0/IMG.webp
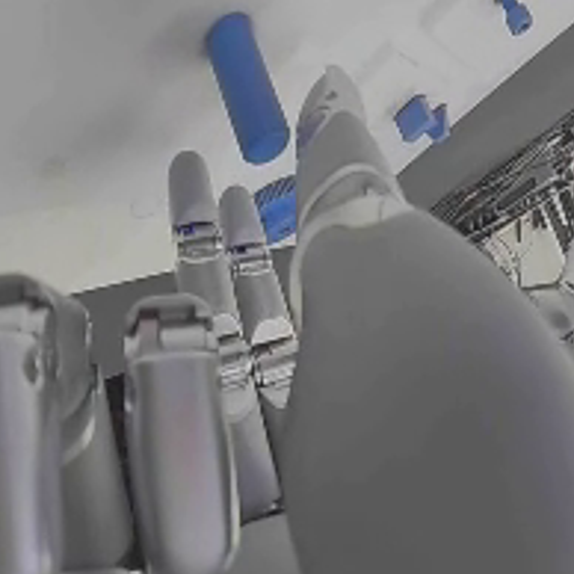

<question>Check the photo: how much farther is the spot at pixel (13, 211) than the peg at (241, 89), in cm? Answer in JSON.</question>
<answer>{"value_cm": 4.1}</answer>
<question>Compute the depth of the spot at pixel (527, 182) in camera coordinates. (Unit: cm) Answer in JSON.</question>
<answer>{"value_cm": 65.4}</answer>
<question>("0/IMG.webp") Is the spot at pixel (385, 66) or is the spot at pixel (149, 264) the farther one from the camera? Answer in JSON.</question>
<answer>{"value": "spot at pixel (149, 264)"}</answer>
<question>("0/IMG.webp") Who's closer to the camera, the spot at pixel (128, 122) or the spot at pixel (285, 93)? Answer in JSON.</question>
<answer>{"value": "spot at pixel (128, 122)"}</answer>
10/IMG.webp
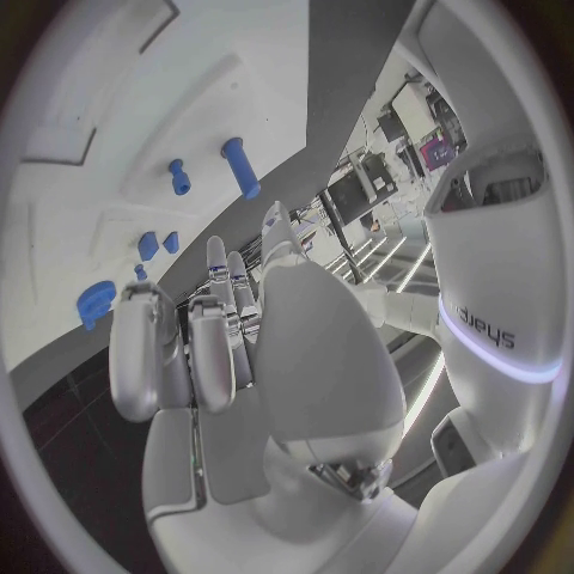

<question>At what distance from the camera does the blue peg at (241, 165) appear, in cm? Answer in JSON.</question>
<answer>{"value_cm": 11.4}</answer>
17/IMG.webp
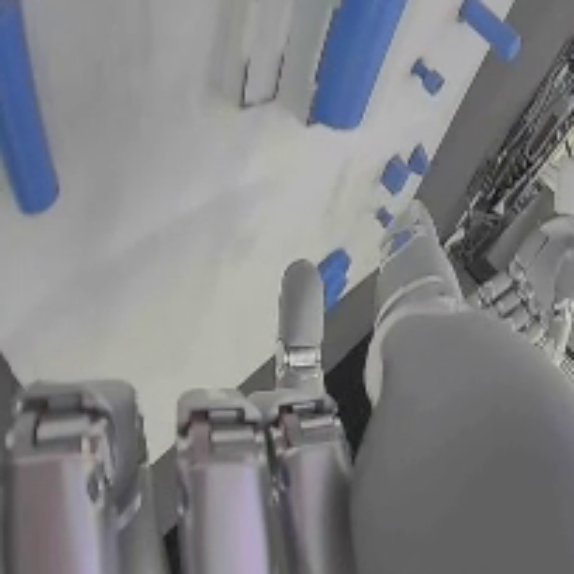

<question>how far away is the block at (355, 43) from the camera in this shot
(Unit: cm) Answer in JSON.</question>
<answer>{"value_cm": 14.5}</answer>
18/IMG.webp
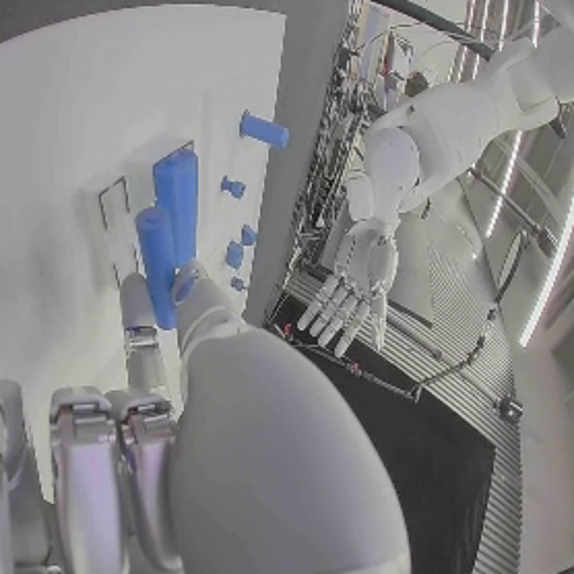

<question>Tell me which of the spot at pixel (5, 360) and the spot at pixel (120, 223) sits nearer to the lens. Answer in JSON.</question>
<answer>{"value": "spot at pixel (5, 360)"}</answer>
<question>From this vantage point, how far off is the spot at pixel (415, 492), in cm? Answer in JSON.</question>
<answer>{"value_cm": 106.1}</answer>
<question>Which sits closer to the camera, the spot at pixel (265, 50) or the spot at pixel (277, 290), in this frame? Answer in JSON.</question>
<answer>{"value": "spot at pixel (265, 50)"}</answer>
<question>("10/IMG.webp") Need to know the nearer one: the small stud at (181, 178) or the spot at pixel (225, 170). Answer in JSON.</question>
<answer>{"value": "small stud at (181, 178)"}</answer>
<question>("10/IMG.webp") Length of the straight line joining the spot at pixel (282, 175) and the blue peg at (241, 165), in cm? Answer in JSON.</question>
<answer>{"value_cm": 16.3}</answer>
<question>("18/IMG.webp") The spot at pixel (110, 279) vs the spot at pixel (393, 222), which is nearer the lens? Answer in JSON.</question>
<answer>{"value": "spot at pixel (110, 279)"}</answer>
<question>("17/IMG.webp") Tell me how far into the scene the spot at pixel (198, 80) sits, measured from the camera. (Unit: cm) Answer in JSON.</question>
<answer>{"value_cm": 13.9}</answer>
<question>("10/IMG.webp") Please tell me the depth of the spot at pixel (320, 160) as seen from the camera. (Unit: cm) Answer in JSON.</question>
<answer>{"value_cm": 29.2}</answer>
